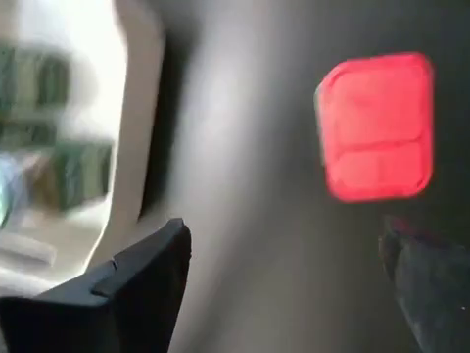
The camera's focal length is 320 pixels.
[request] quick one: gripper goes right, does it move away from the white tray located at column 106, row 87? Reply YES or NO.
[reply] YES
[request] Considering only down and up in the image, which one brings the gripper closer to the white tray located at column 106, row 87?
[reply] Up
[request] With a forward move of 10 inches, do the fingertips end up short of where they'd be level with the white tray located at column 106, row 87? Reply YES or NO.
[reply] NO
